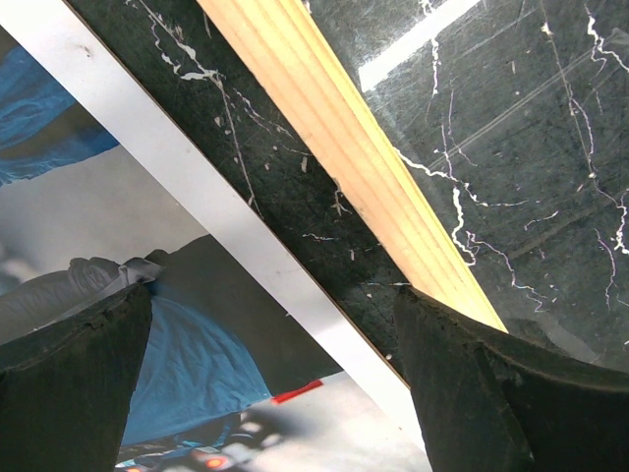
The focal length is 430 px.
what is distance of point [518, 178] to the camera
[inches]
roughly 6.1 inches

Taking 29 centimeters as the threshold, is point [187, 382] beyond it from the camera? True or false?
false

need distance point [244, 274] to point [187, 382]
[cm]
roughly 5.9 centimeters

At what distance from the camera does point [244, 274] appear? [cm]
roughly 15.1 centimeters

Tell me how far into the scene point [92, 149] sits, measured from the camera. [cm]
roughly 11.7 centimeters

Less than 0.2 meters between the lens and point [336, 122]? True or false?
true

